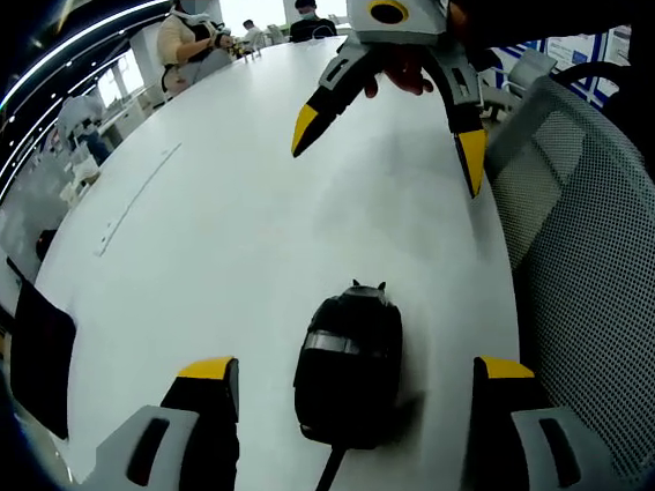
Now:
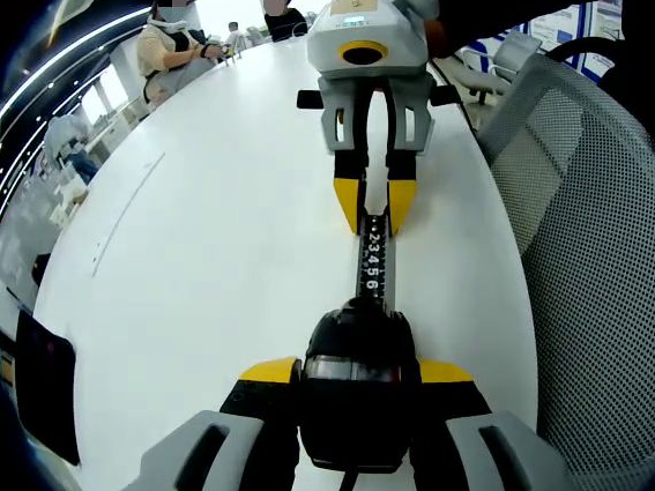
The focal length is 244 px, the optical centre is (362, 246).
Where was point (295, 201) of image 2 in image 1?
[305, 199]
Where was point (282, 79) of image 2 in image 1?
[299, 80]
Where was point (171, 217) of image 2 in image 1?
[183, 204]
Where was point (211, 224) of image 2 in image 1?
[223, 214]
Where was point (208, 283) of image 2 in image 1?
[216, 269]
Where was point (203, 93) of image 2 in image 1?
[221, 86]
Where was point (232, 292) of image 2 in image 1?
[239, 279]
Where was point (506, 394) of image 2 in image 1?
hidden
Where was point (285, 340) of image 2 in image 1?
[286, 326]
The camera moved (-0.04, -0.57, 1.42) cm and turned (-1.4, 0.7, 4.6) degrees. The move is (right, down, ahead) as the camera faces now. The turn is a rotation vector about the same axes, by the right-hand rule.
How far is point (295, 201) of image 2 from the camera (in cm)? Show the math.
Match in image 1: (305, 199)
Lens distortion: small
With the camera's turn undone = (305, 199) rotated by (1.4, -0.7, -4.6) degrees = (298, 198)
Parallax in x = 298 - 295 = 3 px, too small to triangulate
Depth ≈ 24.0 cm
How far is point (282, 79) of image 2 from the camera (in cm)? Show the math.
Match in image 1: (299, 80)
Lens distortion: too large to triangulate
Depth ≈ 50.0 cm
